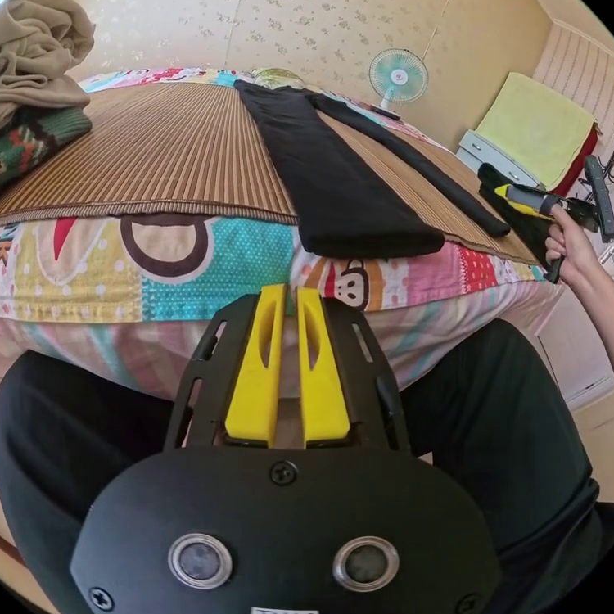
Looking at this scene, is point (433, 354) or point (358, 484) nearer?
point (358, 484)

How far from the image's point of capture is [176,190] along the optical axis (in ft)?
0.570

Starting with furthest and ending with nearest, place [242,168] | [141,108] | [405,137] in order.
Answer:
1. [405,137]
2. [141,108]
3. [242,168]

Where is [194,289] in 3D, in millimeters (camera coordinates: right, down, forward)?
(-84, -13, 160)

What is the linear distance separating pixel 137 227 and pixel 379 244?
209mm

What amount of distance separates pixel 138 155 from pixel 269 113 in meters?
0.342

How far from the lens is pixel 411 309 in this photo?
250 millimetres

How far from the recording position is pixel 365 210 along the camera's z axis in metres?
0.215

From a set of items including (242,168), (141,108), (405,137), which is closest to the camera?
(242,168)

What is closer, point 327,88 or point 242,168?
point 242,168

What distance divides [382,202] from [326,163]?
0.335ft

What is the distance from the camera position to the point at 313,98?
645 millimetres

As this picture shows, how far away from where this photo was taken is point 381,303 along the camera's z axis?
0.741ft

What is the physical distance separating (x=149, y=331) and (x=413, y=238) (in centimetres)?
25.2

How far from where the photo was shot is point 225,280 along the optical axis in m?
0.170

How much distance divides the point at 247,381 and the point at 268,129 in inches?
16.13

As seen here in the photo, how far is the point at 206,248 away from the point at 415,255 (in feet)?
0.668

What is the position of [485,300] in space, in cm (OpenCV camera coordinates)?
(29.8, -0.7, 32.0)

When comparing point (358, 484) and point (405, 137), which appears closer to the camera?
point (358, 484)

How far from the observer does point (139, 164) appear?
0.599ft

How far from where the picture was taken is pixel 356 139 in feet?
1.621

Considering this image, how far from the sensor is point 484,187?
655 millimetres

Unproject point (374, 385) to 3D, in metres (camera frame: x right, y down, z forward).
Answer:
(0.024, 0.027, 0.077)
